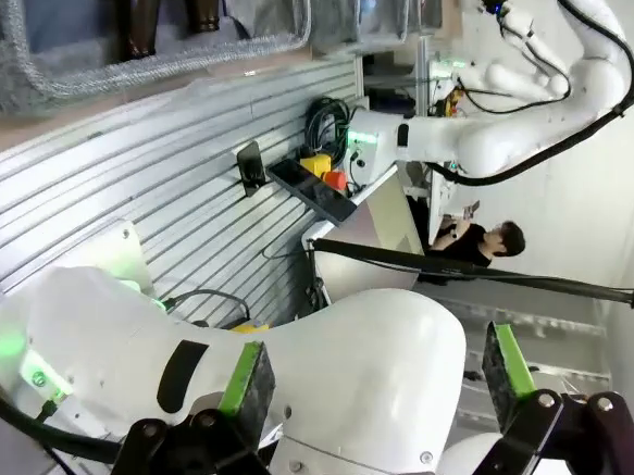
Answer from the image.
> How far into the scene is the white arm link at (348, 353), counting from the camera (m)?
0.230
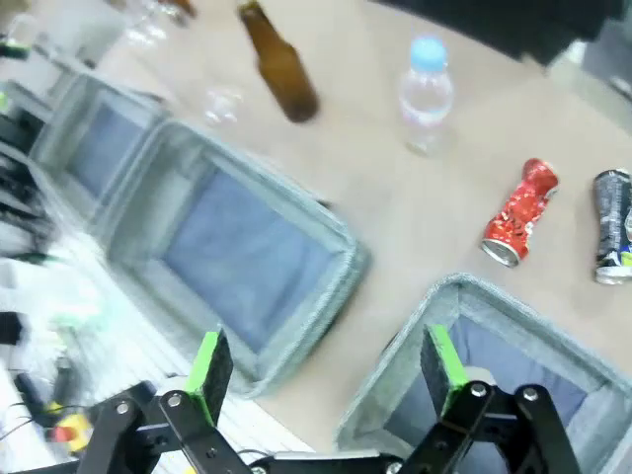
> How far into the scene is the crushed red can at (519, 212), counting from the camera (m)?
0.353
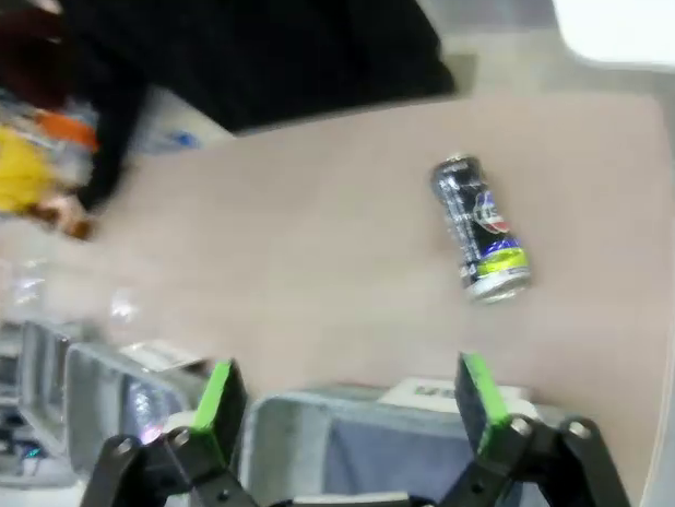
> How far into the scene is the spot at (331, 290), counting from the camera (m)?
0.439
